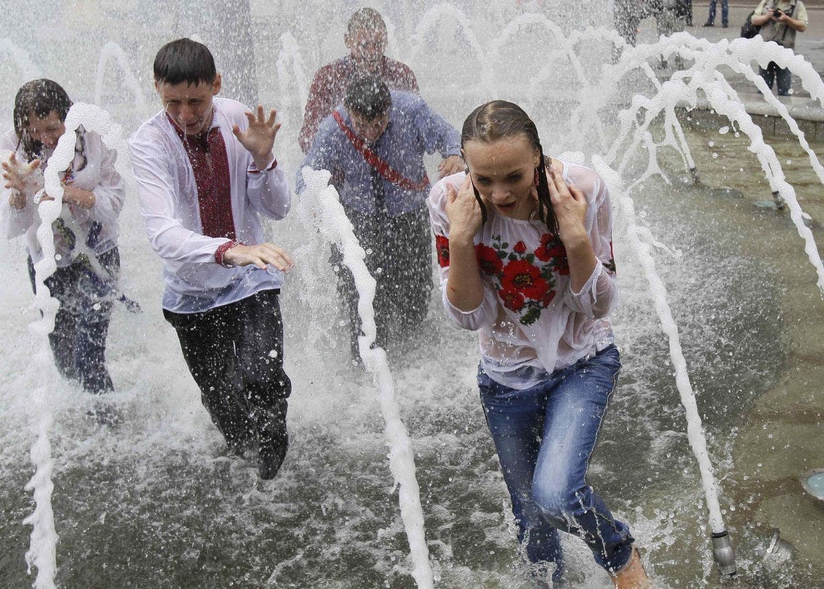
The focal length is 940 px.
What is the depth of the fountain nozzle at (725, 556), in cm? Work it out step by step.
Edges: (719, 532), (728, 576)
Real span ≈ 14.0 cm
Span in pixels = √((728 - 719)² + (576 - 532)²) = 45 px
Depth = focal length × real span / span in pixels = 940 × 14.0 / 45 = 292.4 cm
